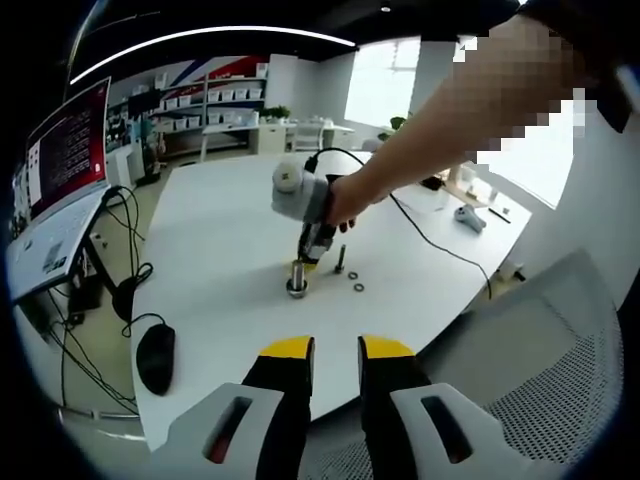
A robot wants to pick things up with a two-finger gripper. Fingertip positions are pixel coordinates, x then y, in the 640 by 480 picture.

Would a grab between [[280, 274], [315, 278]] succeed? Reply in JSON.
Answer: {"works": true}

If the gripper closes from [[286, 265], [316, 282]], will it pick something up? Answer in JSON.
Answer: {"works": true}

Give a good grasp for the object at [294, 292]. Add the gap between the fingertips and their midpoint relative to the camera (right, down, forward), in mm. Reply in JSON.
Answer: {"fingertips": [[286, 276], [309, 278]], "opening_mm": 39, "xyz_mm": [-54, 56, 335]}

